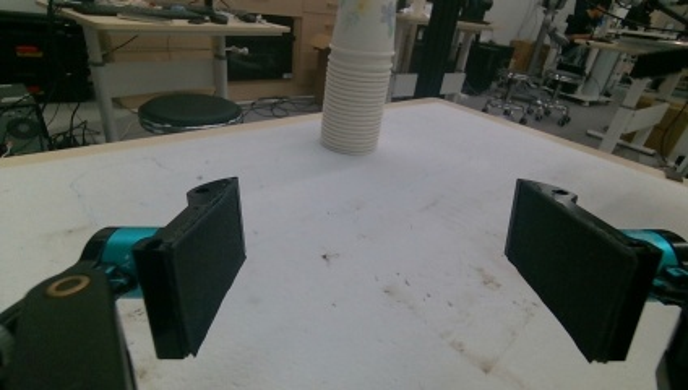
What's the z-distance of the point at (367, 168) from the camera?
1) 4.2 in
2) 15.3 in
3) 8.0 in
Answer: 2
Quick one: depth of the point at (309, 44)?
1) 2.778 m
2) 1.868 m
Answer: 1
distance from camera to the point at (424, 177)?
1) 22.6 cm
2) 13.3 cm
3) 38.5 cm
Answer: 3
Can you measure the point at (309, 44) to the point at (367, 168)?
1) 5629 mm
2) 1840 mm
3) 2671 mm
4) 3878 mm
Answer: 3
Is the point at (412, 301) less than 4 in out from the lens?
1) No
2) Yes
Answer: 1
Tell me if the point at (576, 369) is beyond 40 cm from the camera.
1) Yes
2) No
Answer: 2
